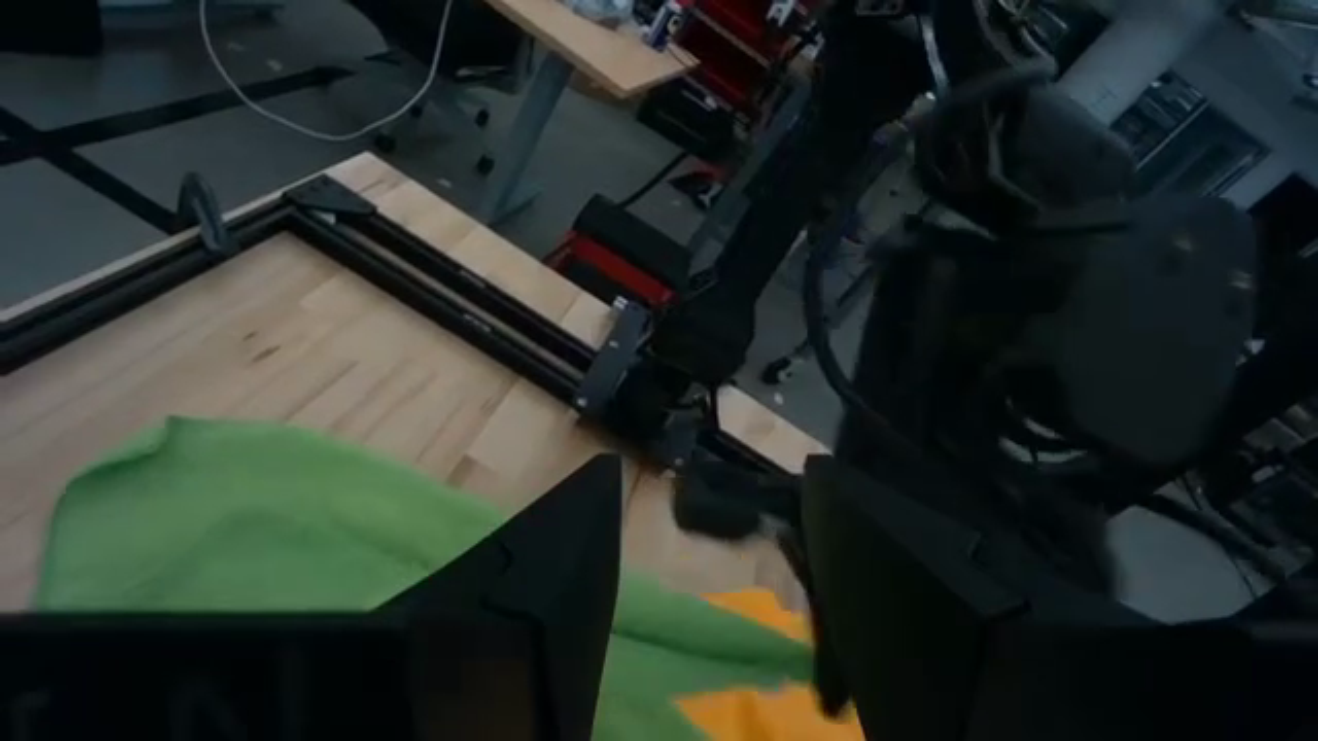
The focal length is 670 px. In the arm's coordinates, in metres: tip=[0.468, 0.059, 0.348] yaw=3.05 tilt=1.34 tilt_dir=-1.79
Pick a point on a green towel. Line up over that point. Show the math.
Green towel: at (239, 515)
Where the gripper would land: below the picture
Offset right in the picture ≈ -0.124 m
Offset up in the picture ≈ 0.203 m
Picture right, in the arm's axes = (cos(yaw), sin(yaw)) = (cos(3.05), sin(3.05)) = (-0.996, 0.091)
Picture up, in the arm's axes = (-sin(yaw), cos(yaw)) = (-0.091, -0.996)
Move = offset right * picture right + offset up * picture up = -0.124 * (-0.996, 0.091) + 0.203 * (-0.091, -0.996) = (0.105, -0.213) m
New position = tip + move = (0.468, 0.059) + (0.105, -0.213) = (0.573, -0.154) m
Distance to move = sqrt(0.105^2 + (-0.213)^2) = 0.237 m
Lined up before the move (within 0.02 m)? 0.237 >= 0.02, so no
